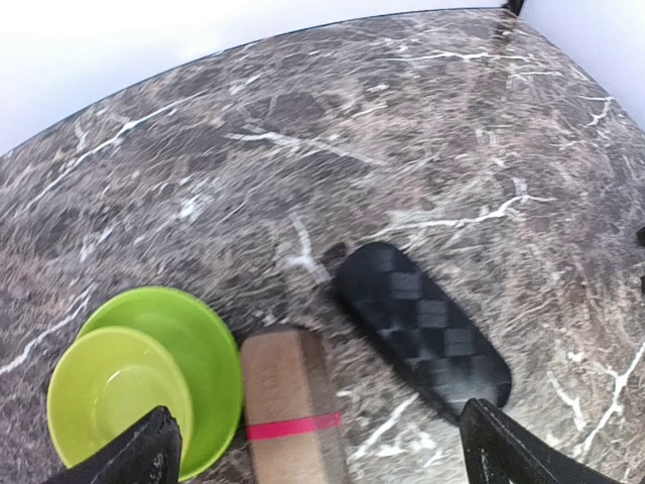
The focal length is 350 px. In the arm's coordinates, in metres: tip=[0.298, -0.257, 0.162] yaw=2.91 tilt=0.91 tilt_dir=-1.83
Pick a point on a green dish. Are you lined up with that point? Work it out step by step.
Green dish: pixel (115, 373)
Where the gripper would land if it went straight down: (315, 419)
Offset right in the image ≈ -0.149 m
Offset up in the image ≈ 0.021 m
Image right, in the arm's axes = (cos(yaw), sin(yaw)) = (cos(2.91), sin(2.91)) = (-0.973, 0.230)
Image up, in the arm's axes = (-sin(yaw), cos(yaw)) = (-0.230, -0.973)
Move = offset right × image right + offset up × image up = -0.149 × (-0.973, 0.230) + 0.021 × (-0.230, -0.973) = (0.140, -0.055) m
New position = tip + move = (0.298, -0.257) + (0.140, -0.055) = (0.438, -0.312) m
Distance to move = √(0.140² + (-0.055)²) = 0.150 m
Lined up (within 0.02 m)? 0.150 ≥ 0.02, so no
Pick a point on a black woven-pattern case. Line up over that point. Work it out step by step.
Black woven-pattern case: pixel (415, 325)
Where the gripper would land if it went straight down: (315, 419)
Offset right in the image ≈ 0.066 m
Offset up in the image ≈ 0.059 m
Image right, in the arm's axes = (cos(yaw), sin(yaw)) = (cos(2.91), sin(2.91)) = (-0.973, 0.230)
Image up, in the arm's axes = (-sin(yaw), cos(yaw)) = (-0.230, -0.973)
Move = offset right × image right + offset up × image up = 0.066 × (-0.973, 0.230) + 0.059 × (-0.230, -0.973) = (-0.078, -0.042) m
New position = tip + move = (0.298, -0.257) + (-0.078, -0.042) = (0.220, -0.299) m
Distance to move = √((-0.078)² + (-0.042)²) = 0.089 m
Lined up before moving (within 0.02 m)? 0.089 ≥ 0.02, so no
